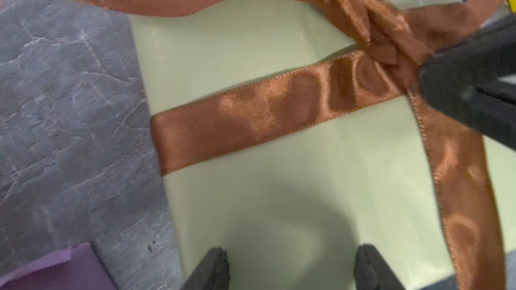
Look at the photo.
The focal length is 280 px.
Is the green box at x=272, y=196 left or right of the gripper, and by how much (m)?
Answer:
0.005 m left
to get to the knot at x=381, y=39, which way does the gripper go and how far on each axis
Report lengths in m.
Answer:
0.035 m right, 0.061 m up and 0.041 m forward
To point the jaws dead-on at the brown ribbon at x=272, y=108, how much should they move horizontally and vertically in the tool frame (m)?
Answer:
0.005 m left and 0.041 m up
How much does the wrist need to advance for the fingertips to be even with the brown ribbon at x=272, y=108 (m)?
Answer:
0.028 m
